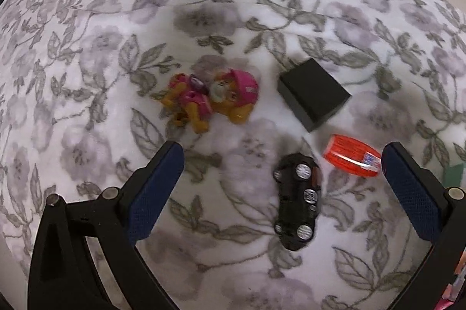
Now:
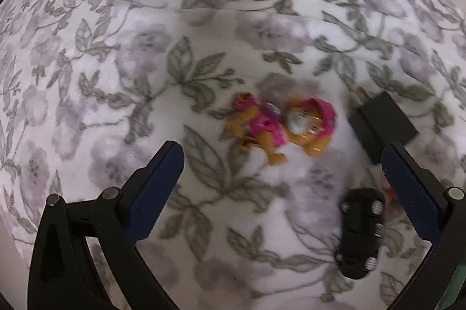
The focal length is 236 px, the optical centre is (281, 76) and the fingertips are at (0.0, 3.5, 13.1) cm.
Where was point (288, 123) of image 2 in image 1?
[211, 94]
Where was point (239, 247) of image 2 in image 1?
[181, 217]
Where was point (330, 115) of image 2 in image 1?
[249, 83]
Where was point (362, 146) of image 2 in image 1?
[293, 114]
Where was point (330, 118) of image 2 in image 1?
[248, 86]
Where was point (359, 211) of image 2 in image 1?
[289, 177]
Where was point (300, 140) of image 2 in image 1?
[224, 109]
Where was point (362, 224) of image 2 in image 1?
[292, 190]
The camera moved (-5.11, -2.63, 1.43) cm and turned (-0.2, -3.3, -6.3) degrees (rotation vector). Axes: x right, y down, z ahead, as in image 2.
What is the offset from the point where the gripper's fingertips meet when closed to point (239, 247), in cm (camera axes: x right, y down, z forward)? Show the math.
Match in image 1: (181, 217)
Lens distortion: too large to triangulate
Estimated depth: about 14.2 cm
Right of the camera: about -3.2 cm
Down from the camera: about 12.9 cm
From the fingertips = (right, down, depth) - fingertips = (-3.2, 12.9, 14.2) - (0.0, 3.5, 13.1) = (-3.2, 9.4, 1.1) cm
Is that point where the fingertips would close? no
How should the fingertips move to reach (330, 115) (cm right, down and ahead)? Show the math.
Match in image 1: (249, 83)
Lens distortion: small
Corrected for the turn = (249, 83) rotated by (0.2, 3.3, 6.3) degrees = (262, 79)
Disparity in x = 262 - 330 = -68 px
Pixels from centre = 262 - 281 = -19 px
Depth = (focal length * move right - pixels from centre * move ahead) / disparity = (236 * (-5.11) - (-19) * 1.43) / (-68) = (-1205.96 - (-27.17)) / (-68) = -1178.79 / (-68) = 17.3 cm
Right of the camera: about 3.7 cm
Down from the camera: about 3.0 cm
From the fingertips = (right, down, depth) - fingertips = (3.7, 3.0, 17.3) - (0.0, 3.5, 13.1) = (3.7, -0.5, 4.2) cm
Is that point where the fingertips would close? no
